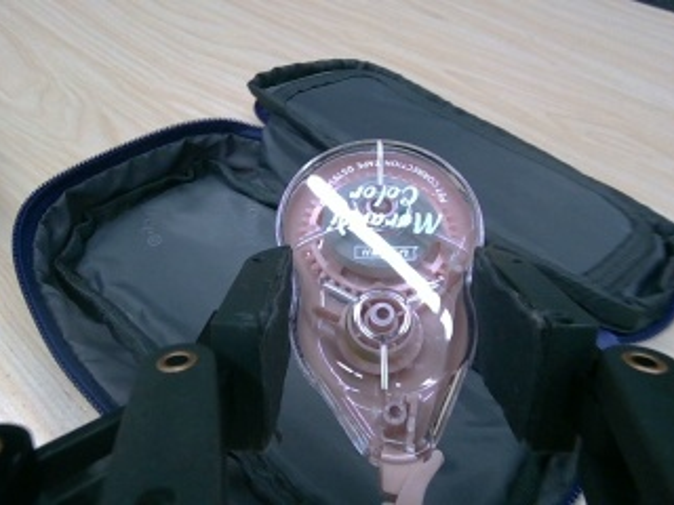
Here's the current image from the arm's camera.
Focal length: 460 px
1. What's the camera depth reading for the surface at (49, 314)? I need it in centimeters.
16.1 cm
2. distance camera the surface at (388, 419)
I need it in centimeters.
8.0 cm
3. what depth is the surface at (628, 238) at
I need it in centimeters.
18.7 cm
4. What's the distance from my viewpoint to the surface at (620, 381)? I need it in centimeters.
6.1 cm
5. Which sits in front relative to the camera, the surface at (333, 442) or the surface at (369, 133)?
the surface at (333, 442)
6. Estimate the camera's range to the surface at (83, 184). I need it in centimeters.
20.5 cm
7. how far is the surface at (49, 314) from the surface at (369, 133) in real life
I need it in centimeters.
15.8 cm
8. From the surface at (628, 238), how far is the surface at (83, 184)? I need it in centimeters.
23.6 cm
